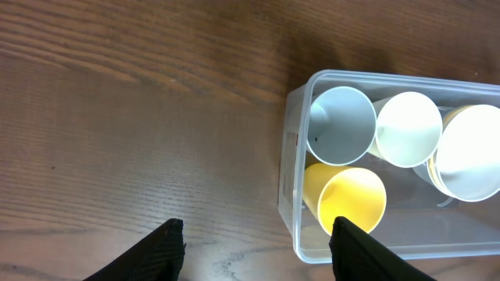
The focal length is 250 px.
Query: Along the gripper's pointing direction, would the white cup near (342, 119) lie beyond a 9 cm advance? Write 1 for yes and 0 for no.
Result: 1
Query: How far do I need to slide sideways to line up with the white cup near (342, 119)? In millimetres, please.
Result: right: 105
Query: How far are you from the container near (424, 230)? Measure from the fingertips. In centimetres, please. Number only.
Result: 37.2
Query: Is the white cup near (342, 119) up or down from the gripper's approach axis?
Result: down
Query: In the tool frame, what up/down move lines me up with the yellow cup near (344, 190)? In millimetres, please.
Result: down: 114
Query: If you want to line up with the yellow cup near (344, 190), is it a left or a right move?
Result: right
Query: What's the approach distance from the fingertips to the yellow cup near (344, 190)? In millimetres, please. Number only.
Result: 175
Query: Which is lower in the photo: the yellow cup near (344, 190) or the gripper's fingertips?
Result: the gripper's fingertips
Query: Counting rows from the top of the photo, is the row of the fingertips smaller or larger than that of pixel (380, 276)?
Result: smaller
